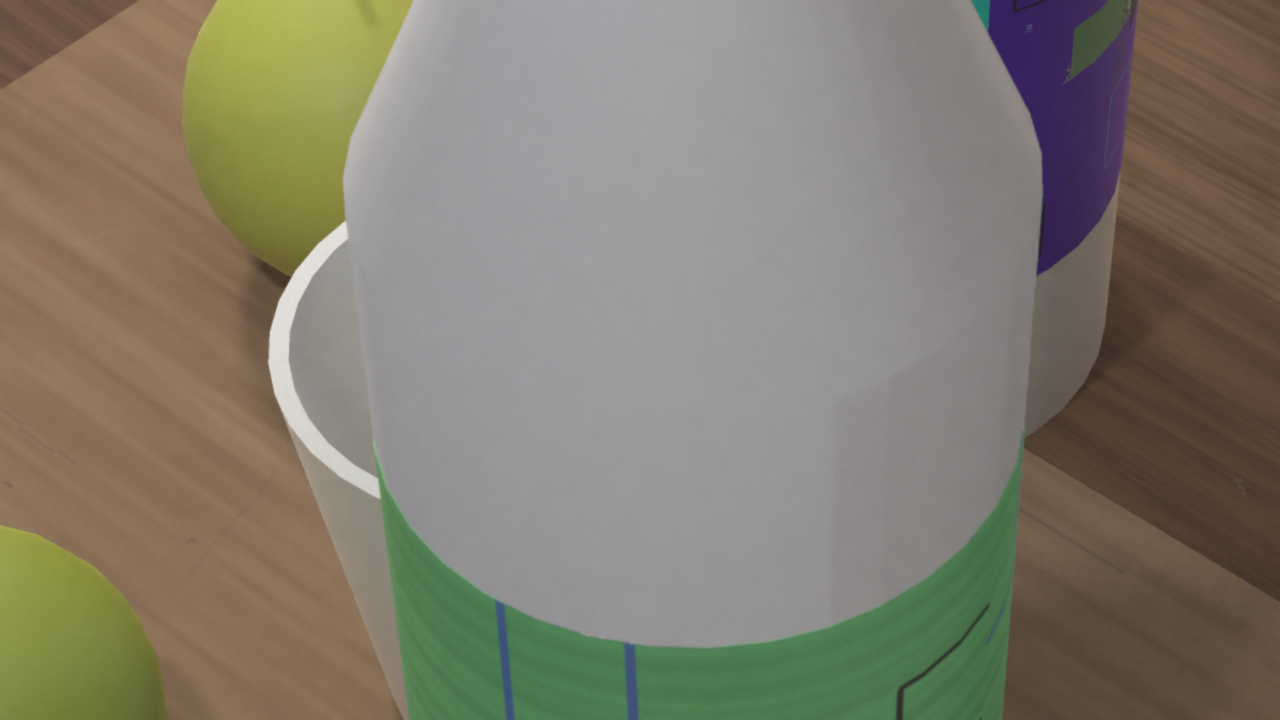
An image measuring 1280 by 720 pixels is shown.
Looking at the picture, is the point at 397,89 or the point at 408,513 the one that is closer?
the point at 397,89

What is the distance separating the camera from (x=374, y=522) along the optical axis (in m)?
0.48

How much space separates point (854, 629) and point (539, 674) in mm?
36

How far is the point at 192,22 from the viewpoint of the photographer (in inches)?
26.30

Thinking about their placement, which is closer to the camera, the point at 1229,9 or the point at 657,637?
the point at 657,637

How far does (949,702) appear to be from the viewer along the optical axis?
1.252 feet

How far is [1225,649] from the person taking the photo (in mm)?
544

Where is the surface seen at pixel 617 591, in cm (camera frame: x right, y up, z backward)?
(-0.2, -2.5, -34.9)

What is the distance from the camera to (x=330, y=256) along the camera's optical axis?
0.51 meters

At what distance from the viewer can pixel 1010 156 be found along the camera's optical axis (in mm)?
343

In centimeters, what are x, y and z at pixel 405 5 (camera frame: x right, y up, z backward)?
(-4.1, 6.2, -57.4)

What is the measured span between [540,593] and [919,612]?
43mm

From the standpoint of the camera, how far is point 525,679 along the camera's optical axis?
14.45 inches

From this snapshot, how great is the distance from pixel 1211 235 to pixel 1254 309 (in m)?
0.43

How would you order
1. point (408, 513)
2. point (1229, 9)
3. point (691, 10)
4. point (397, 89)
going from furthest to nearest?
point (1229, 9)
point (408, 513)
point (397, 89)
point (691, 10)

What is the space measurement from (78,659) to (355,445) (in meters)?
0.06

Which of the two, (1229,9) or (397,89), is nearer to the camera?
(397,89)

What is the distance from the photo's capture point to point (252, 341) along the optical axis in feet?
1.98

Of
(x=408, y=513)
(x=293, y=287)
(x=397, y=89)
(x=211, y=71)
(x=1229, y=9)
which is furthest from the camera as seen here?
(x=1229, y=9)

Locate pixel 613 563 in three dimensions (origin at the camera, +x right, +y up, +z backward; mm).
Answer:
(-3, -22, -346)

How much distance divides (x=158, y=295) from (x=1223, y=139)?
1.539 ft

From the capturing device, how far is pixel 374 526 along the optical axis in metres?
0.48

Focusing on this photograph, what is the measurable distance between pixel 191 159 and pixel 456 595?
0.24 meters
